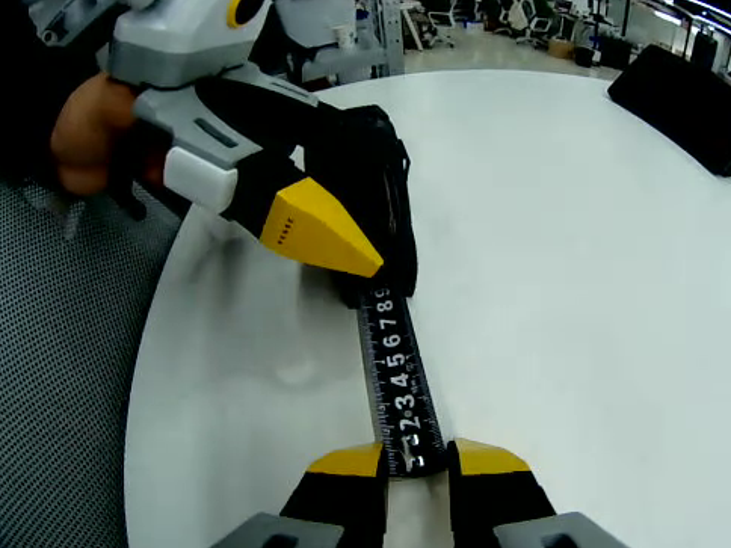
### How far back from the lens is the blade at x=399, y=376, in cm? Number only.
12.6

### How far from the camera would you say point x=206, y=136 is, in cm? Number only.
11.4

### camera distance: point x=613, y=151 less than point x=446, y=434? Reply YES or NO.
NO

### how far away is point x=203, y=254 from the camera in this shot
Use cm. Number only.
23.1

